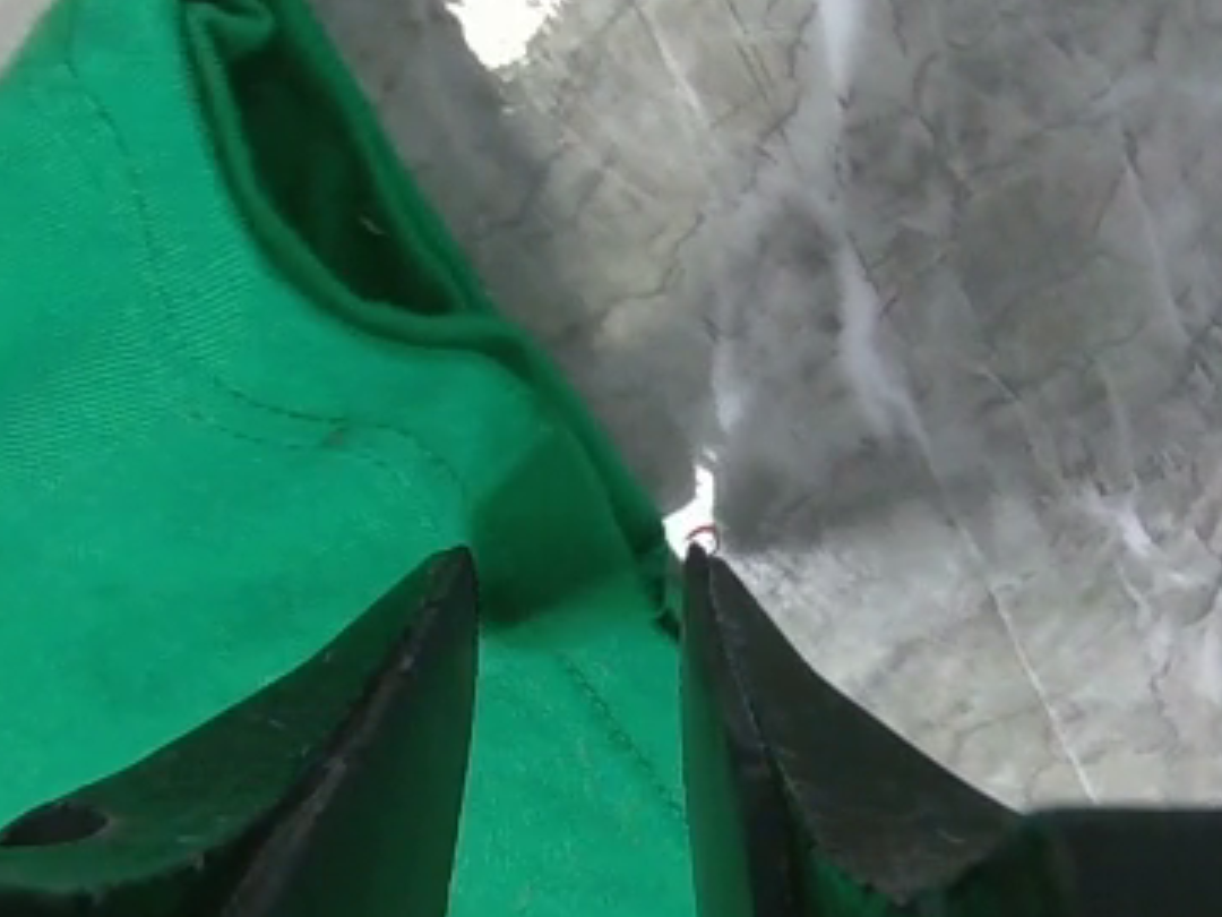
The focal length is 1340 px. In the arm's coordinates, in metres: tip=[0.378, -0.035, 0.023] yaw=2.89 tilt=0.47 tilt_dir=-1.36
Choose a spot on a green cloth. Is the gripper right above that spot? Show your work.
Green cloth: pixel (123, 382)
Where the gripper would land: (585, 567)
Gap right in the image: about -0.055 m
Gap up in the image: about 0.018 m
Image right, in the arm's axes = (cos(yaw), sin(yaw)) = (cos(2.89), sin(2.89)) = (-0.969, 0.249)
Image up, in the arm's axes = (-sin(yaw), cos(yaw)) = (-0.249, -0.969)
Move = gap right * image right + gap up * image up = -0.055 * (-0.969, 0.249) + 0.018 * (-0.249, -0.969) = (0.049, -0.031) m
Goal = tip + move = (0.378, -0.035) + (0.049, -0.031) = (0.427, -0.066) m
Distance to move = sqrt(0.049^2 + (-0.031)^2) = 0.058 m
Lined up (within 0.02 m)? 0.058 >= 0.02, so no
